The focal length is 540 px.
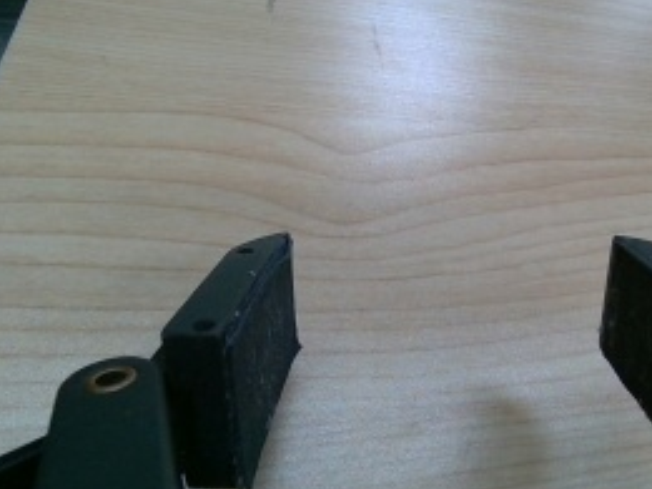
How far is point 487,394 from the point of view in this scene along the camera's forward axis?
0.370ft

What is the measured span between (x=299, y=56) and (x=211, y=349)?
13.0cm

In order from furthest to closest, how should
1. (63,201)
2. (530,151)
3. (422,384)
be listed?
(530,151)
(63,201)
(422,384)

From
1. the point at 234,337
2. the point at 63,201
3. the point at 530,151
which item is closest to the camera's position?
the point at 234,337

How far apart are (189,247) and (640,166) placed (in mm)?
137

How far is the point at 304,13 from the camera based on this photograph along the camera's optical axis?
0.189 metres

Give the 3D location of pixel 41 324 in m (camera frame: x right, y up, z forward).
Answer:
(-0.056, -0.016, 0.115)

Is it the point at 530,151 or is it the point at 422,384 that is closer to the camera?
the point at 422,384

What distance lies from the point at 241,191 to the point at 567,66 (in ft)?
0.424

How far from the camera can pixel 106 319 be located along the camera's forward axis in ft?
0.384

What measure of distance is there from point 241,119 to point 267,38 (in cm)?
3.8

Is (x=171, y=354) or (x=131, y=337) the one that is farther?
(x=131, y=337)

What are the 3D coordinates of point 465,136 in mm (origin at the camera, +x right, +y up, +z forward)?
(42, 32, 161)

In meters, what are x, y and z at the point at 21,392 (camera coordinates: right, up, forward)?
(-0.056, -0.028, 0.107)

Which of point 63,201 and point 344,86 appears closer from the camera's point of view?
point 63,201

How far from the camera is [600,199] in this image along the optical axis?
151mm

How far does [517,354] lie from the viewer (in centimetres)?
11.9

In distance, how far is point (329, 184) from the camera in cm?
14.4

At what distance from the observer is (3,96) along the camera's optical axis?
0.497 feet

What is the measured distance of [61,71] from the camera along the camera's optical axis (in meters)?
0.159

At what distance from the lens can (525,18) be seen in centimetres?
20.4

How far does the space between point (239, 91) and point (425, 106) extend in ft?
0.182

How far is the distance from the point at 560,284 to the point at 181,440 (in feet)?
0.328
